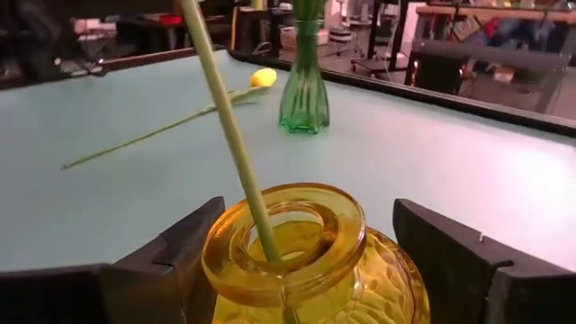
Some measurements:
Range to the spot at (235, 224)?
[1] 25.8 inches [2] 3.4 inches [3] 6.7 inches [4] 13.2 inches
[2] 3.4 inches
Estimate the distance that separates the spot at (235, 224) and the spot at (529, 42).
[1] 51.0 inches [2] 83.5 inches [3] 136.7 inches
[3] 136.7 inches
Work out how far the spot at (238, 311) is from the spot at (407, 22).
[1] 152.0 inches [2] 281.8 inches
[1] 152.0 inches
